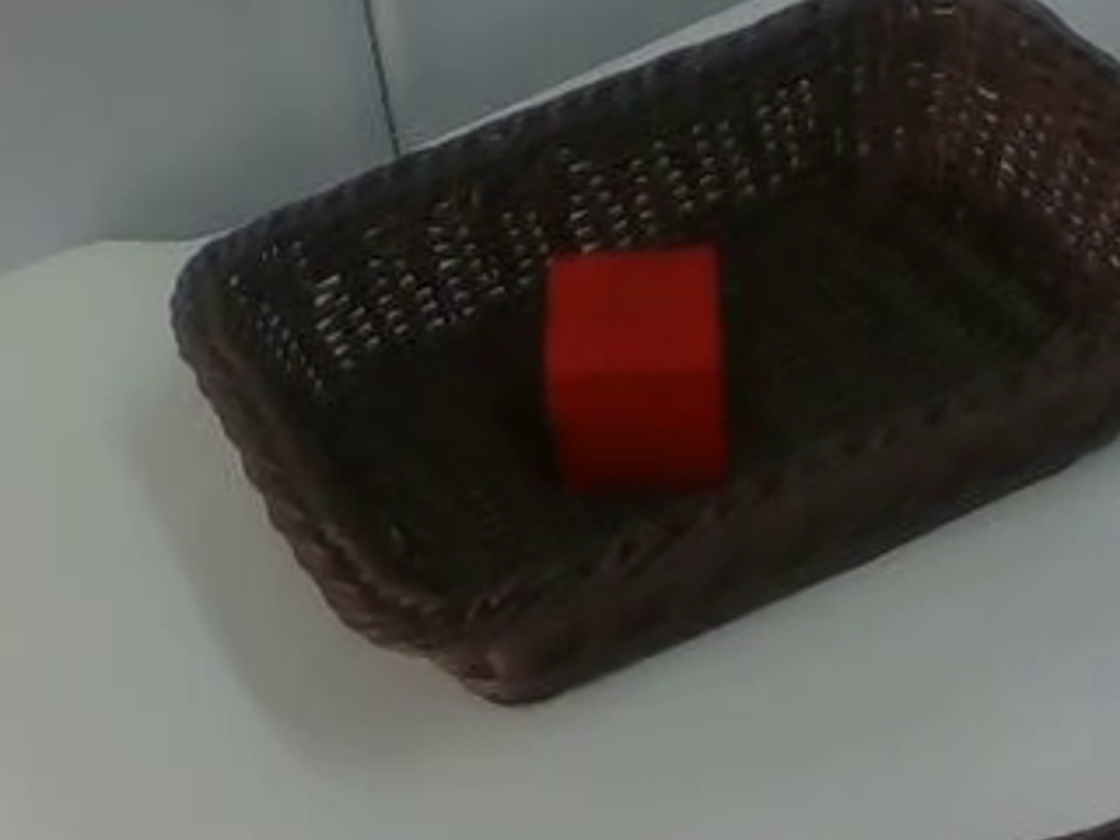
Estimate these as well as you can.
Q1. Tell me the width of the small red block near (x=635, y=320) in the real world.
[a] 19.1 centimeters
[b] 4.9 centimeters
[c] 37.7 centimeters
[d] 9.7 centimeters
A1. [b]

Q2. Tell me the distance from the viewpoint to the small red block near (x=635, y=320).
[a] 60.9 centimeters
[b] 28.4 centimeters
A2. [a]

